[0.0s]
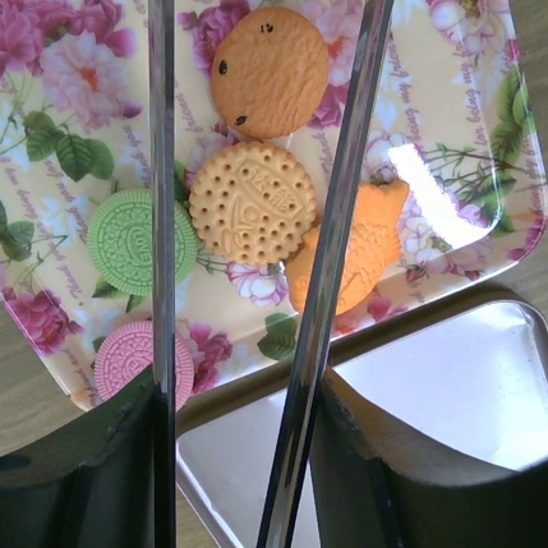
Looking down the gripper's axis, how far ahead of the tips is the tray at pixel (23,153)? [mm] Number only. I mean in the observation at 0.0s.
90
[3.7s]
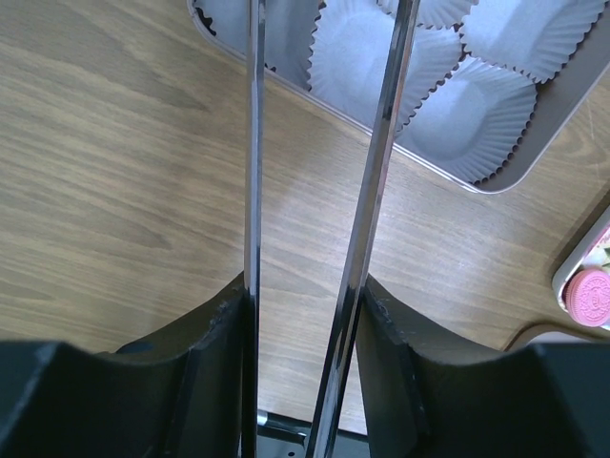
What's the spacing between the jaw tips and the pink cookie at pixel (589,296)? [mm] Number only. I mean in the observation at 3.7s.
261
